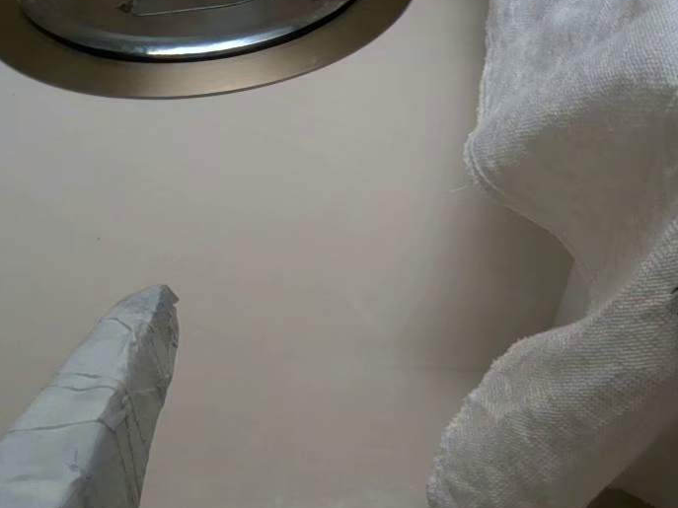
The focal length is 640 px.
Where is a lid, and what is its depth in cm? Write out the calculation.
Position in the image: (165, 15)
Edge pixels: (27, 14), (333, 14)
Apparent size = 333 - 27 = 306 px
Physical size ~ 17.8 cm
Depth = focal length * physical size / apparent size = 640 * 17.8 / 306 = 37.2 cm
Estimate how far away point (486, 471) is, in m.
0.15
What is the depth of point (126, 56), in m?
0.35
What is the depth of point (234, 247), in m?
0.27
